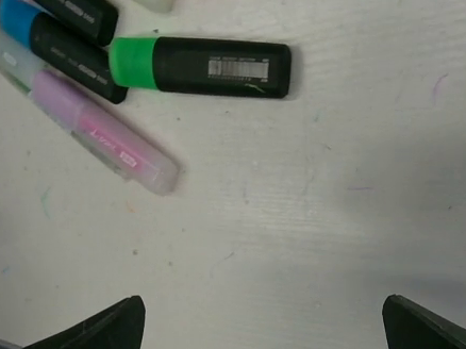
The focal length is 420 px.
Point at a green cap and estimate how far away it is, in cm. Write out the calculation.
Position in the image: (132, 67)
Edge pixels: (133, 38), (133, 86)
Size in the image = 86 - 38 = 48 px
Actual size ~ 2.4 cm
Distance from the camera = focal length * actual size / size in the image = 420 * 2.4 / 48 = 21.0 cm
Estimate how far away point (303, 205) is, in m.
0.21
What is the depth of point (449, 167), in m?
0.17
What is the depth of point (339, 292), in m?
0.21
